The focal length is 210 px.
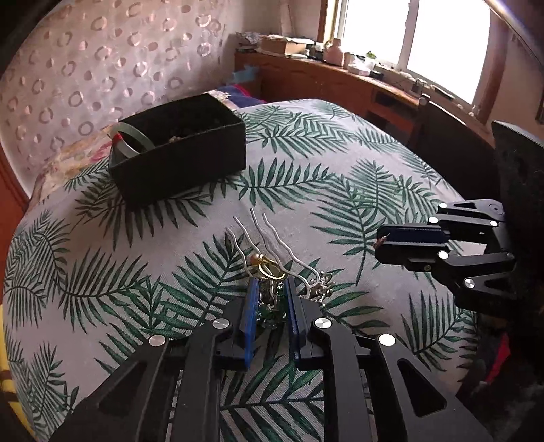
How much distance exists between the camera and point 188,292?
0.134 m

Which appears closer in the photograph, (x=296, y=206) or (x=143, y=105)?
(x=296, y=206)

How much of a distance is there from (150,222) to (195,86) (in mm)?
2069

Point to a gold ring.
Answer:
(270, 268)

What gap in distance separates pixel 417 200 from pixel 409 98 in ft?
3.787

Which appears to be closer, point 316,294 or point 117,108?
point 316,294

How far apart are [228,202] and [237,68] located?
219.4 cm

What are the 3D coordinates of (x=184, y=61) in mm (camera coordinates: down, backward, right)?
(-1551, -1304, -799)

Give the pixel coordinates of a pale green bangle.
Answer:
(130, 141)

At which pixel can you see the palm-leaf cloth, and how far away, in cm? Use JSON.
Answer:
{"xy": [102, 254], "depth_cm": 14.2}

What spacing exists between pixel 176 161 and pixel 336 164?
0.176 metres

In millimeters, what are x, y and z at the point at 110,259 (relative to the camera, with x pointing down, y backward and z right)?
(24, -140, -139)

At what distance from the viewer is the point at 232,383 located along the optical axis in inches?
3.96

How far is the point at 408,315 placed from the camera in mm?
130

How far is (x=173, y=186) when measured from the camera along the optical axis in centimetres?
17.7

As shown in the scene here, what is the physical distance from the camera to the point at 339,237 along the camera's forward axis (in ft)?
0.559

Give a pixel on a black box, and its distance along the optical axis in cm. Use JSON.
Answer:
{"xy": [183, 166], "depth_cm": 16.7}

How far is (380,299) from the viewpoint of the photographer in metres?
0.139

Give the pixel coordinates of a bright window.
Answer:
[425,40]

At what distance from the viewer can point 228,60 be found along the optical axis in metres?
1.542

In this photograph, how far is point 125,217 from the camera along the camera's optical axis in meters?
0.168
